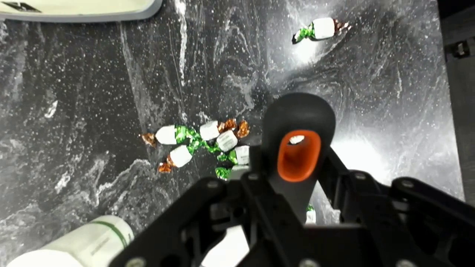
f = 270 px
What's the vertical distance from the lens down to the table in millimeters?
322 millimeters

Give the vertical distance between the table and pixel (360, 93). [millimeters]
0 millimeters

